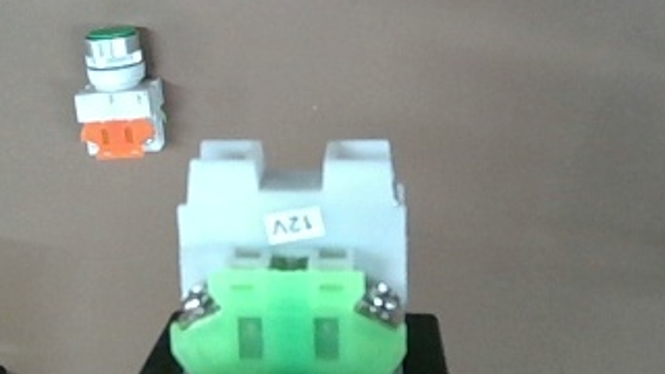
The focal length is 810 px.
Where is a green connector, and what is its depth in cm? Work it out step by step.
Pixel: (287, 327)
Opposite edges: (171, 326), (404, 326)
Apparent span = 404 - 171 = 233 px
True span: about 3.9 cm
Distance from the camera = focal length * true span / apparent span = 810 * 3.9 / 233 = 13.6 cm
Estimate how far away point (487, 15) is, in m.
0.412
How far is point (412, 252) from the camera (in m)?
0.444
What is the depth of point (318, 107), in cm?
42.4
